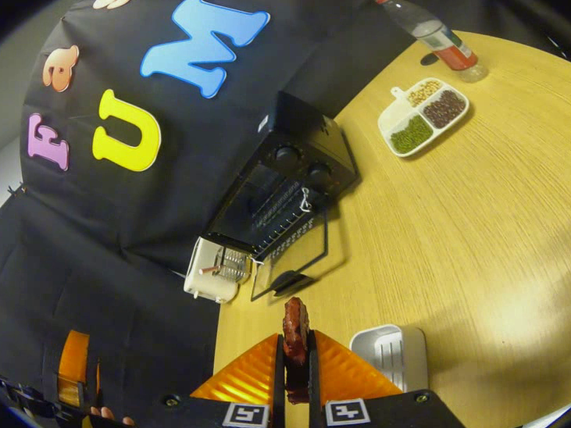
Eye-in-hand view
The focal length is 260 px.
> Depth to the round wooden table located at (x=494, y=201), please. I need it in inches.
7.4 inches
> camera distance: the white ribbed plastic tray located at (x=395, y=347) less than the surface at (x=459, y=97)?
yes
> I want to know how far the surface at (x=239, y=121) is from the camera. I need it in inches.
26.9 inches
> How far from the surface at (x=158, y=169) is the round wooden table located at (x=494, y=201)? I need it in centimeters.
91.9 centimeters
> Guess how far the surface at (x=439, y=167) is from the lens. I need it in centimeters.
27.1 centimeters
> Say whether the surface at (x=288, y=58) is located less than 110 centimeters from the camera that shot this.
yes
